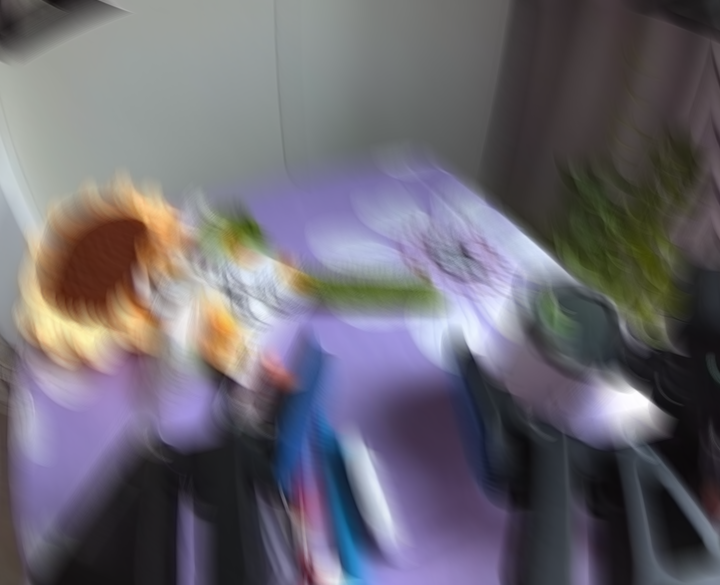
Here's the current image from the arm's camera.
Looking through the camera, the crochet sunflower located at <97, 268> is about 24.7 centimetres away.
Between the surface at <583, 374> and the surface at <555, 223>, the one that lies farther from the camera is the surface at <555, 223>.
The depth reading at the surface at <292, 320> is 30.1 centimetres.
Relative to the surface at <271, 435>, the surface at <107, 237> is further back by 18.1 centimetres.
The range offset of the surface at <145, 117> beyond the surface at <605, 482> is 40.7 centimetres.
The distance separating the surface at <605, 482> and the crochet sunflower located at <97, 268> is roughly 34.6 centimetres.
